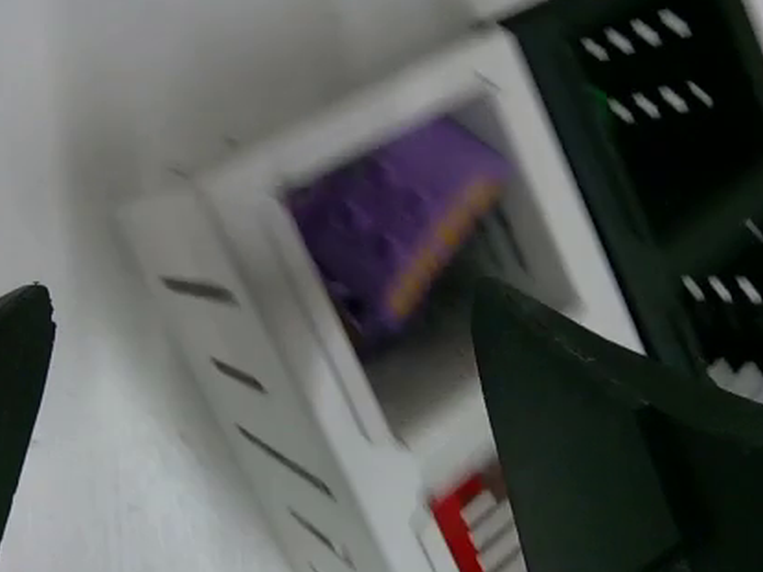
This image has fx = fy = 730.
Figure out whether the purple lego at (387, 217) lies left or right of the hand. right
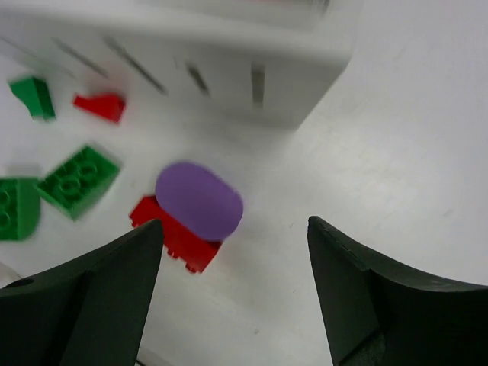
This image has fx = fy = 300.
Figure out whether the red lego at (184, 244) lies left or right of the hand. left
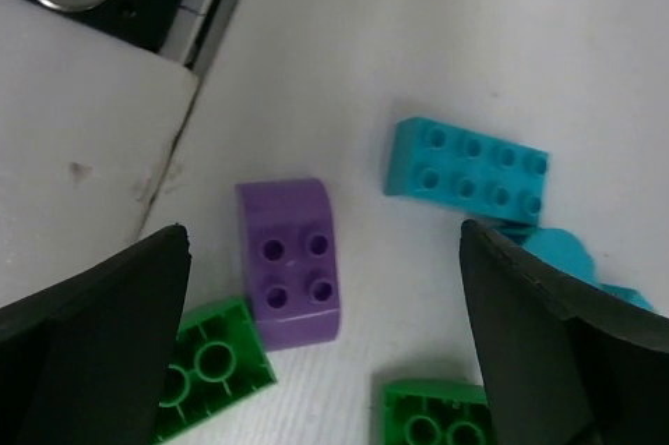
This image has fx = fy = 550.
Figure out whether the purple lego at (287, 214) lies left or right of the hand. left
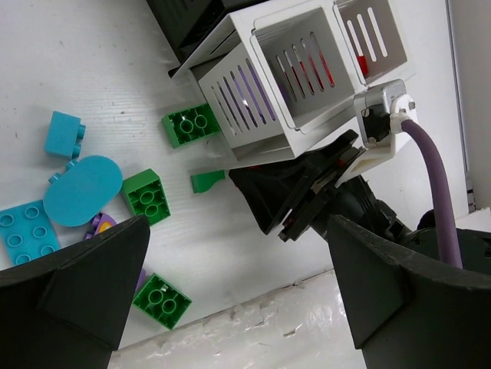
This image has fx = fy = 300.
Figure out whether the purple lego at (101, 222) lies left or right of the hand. left
